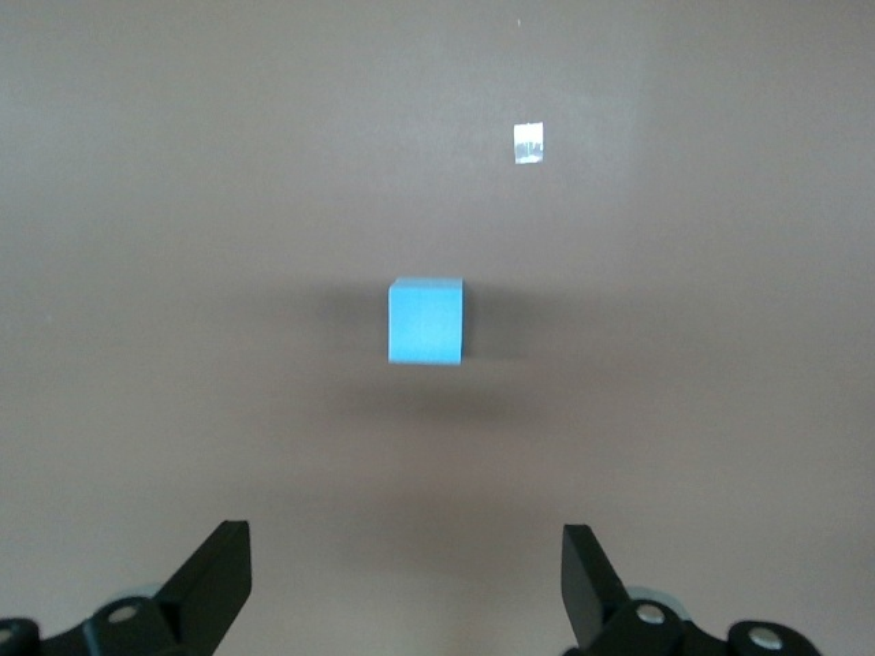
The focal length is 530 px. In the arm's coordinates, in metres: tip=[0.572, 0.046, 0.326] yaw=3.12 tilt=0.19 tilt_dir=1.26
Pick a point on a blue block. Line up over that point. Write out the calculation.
Blue block: pixel (424, 304)
Where the gripper would land: (446, 321)
Offset right in the picture: about -0.017 m
Offset up in the picture: about 0.014 m
Picture right, in the arm's axes = (cos(yaw), sin(yaw)) = (cos(3.12), sin(3.12)) = (-1.000, 0.022)
Picture up, in the arm's axes = (-sin(yaw), cos(yaw)) = (-0.022, -1.000)
Move = offset right * picture right + offset up * picture up = -0.017 * (-1.000, 0.022) + 0.014 * (-0.022, -1.000) = (0.017, -0.014) m
Target = tip + move = (0.572, 0.046) + (0.017, -0.014) = (0.589, 0.032) m
Distance to move = sqrt(0.017^2 + (-0.014)^2) = 0.022 m
Lined up before moving (within 0.02 m)? 0.022 >= 0.02, so no
